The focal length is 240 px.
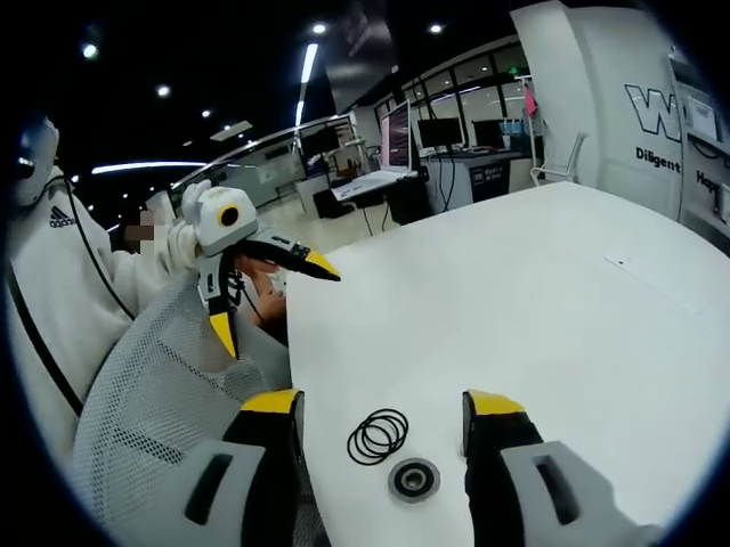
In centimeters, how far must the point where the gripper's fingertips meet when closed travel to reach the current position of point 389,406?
12.3

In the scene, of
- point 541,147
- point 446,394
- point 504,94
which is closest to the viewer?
point 446,394

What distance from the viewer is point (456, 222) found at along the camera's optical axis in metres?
0.586

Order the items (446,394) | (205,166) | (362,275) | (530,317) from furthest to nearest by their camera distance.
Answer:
(205,166) > (362,275) > (530,317) > (446,394)

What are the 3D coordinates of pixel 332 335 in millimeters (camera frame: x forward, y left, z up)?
(341, 63, -81)

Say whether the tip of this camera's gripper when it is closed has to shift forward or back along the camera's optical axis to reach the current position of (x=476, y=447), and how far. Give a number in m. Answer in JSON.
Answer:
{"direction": "back", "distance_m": 0.057}

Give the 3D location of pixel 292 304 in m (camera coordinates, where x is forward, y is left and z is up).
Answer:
(0.440, 0.159, -0.048)

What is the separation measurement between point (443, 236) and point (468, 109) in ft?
13.562

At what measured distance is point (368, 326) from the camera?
340 mm

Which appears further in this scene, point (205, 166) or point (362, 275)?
point (205, 166)

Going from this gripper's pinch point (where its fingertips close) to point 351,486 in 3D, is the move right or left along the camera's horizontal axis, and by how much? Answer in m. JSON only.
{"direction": "left", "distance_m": 0.026}

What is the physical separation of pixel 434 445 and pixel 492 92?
4224mm

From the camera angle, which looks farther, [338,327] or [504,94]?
[504,94]

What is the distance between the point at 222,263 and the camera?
25.2cm

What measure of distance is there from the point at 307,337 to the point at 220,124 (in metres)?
5.318

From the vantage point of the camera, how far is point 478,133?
2.802 metres

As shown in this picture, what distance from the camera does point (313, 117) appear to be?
15.327 feet

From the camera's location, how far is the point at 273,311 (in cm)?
63.6

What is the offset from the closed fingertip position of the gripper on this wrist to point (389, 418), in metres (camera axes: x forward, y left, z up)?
(0.088, -0.010, -0.078)

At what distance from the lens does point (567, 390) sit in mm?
170

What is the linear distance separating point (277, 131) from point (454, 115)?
405.6 cm

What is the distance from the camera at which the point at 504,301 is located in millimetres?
310

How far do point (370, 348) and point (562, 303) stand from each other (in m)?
0.282

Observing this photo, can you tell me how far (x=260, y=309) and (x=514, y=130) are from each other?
2.794m

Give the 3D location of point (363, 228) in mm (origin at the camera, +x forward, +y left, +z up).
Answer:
(3038, 162, 656)

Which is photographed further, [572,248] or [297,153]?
[297,153]

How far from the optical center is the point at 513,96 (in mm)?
2249
